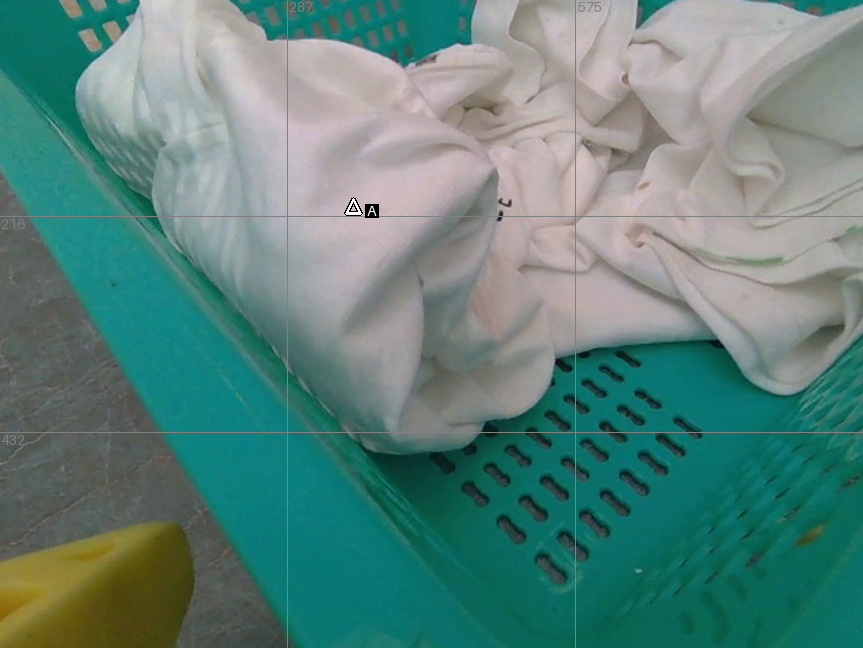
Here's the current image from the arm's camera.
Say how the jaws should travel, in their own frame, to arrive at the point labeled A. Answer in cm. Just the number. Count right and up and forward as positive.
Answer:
[-2.6, 4.4, 5.2]
